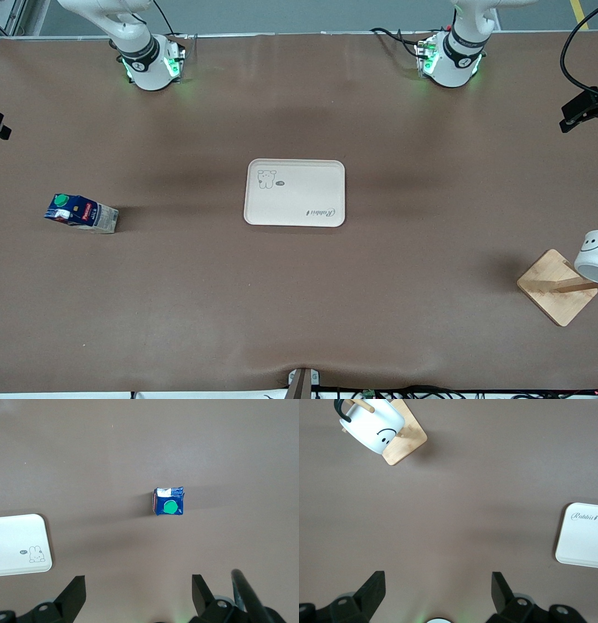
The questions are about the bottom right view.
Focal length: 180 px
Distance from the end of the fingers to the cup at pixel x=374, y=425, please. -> 29.7 centimeters.
